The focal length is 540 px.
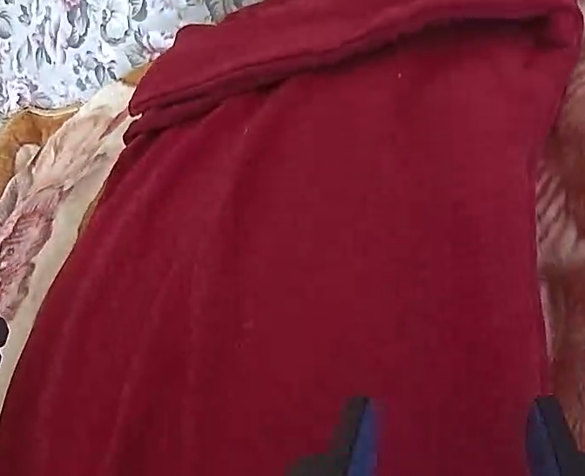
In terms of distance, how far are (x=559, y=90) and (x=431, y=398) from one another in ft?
0.498

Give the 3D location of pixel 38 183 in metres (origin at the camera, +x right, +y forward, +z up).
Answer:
(-0.317, 0.608, 0.069)

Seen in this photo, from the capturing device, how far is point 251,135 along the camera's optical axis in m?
0.318

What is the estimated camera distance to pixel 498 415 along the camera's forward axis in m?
0.145

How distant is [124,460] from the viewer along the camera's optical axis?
226 mm

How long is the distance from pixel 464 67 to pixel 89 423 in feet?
0.883

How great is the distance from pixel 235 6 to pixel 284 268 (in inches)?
16.16

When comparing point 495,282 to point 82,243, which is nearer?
point 495,282

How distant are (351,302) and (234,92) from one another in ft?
0.734

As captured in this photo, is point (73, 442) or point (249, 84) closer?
point (73, 442)

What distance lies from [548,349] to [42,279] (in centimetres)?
39.9

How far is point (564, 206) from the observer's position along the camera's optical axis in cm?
18.1

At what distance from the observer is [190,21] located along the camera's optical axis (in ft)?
1.890

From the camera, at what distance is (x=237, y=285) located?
24.3 centimetres

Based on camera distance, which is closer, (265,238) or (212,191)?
(265,238)

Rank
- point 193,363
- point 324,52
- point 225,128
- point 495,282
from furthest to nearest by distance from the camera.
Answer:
point 225,128
point 324,52
point 193,363
point 495,282

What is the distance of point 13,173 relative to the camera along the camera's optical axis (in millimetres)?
726

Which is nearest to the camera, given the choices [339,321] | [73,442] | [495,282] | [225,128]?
[495,282]

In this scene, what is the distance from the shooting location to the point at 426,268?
18.8 cm

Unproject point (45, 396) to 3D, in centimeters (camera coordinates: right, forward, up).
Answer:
(-16.1, 30.4, -9.2)

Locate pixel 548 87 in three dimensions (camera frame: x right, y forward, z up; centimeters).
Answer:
(11.0, 21.2, 6.9)

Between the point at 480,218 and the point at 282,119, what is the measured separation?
16.5 centimetres

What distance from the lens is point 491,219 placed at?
17.8 cm
